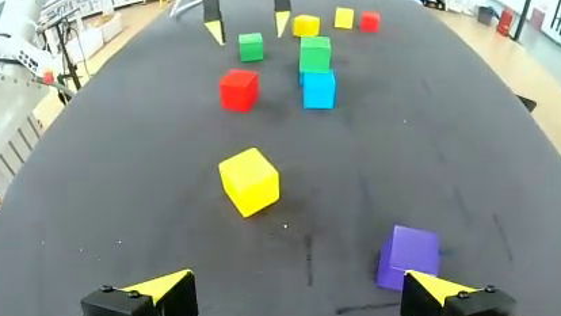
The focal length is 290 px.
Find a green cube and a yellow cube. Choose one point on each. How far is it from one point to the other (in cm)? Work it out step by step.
Green cube: pixel (315, 48), depth ≈ 26.5 cm
Yellow cube: pixel (251, 178), depth ≈ 18.1 cm
Gap in the image plane ≈ 13.5 cm
Depth gap = 26.5 − 18.1 = 8.4 cm
Total distance = √(gap in the image plane² + depth gap²) = √(13.5² + 8.4²) = 15.9 cm
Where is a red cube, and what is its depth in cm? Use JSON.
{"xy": [239, 86], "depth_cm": 25.8}
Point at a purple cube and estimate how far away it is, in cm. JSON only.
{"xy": [411, 248], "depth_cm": 15.1}
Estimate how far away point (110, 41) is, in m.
2.218
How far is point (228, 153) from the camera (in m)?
0.238
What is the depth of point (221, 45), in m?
0.389
